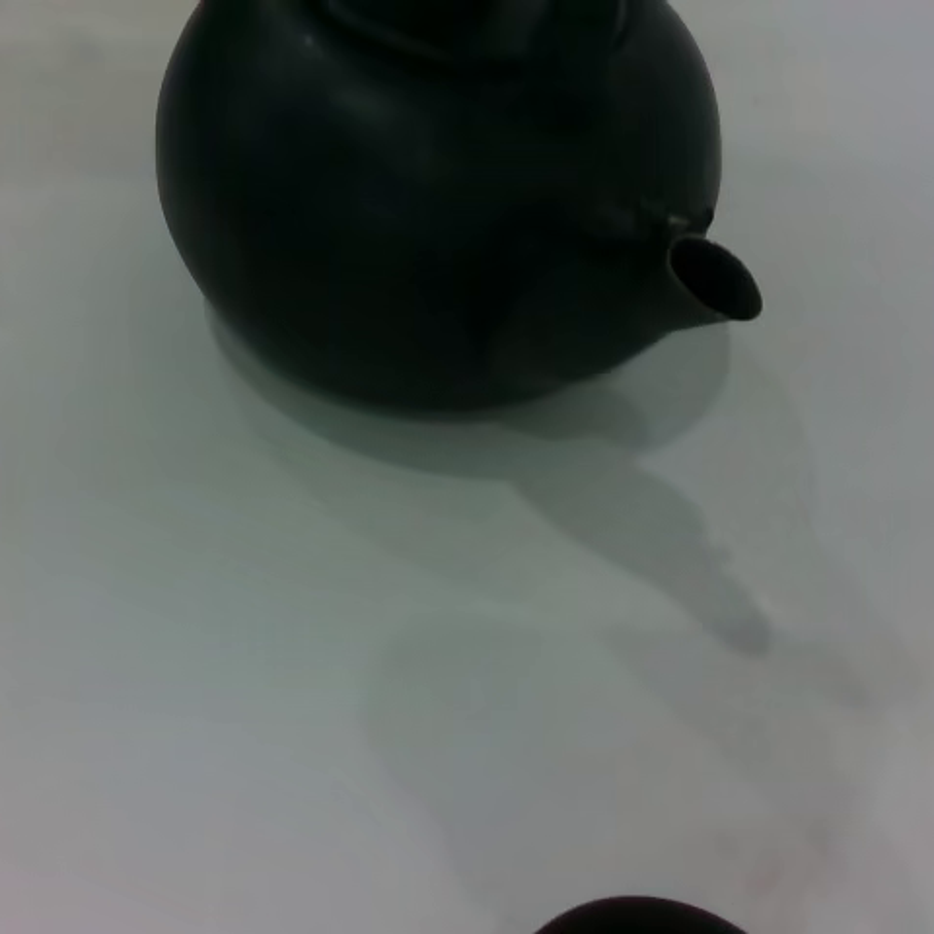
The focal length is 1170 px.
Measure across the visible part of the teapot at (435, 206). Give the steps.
Real size: about 11.4 cm
Endpoints: (164, 206), (715, 206)
Apparent size = 715 - 164 = 551 px
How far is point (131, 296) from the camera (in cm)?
29.0
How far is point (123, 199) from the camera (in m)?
0.313
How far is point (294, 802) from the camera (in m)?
0.208
